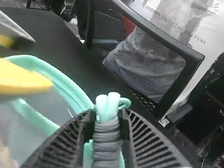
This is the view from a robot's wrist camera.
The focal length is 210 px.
The picture puts point x=69, y=131 at a depth of 4.0 inches.
The depth of point x=115, y=159 is 4.5 inches.
Checking point x=160, y=156 against point x=18, y=21, the one with less depth is point x=160, y=156.
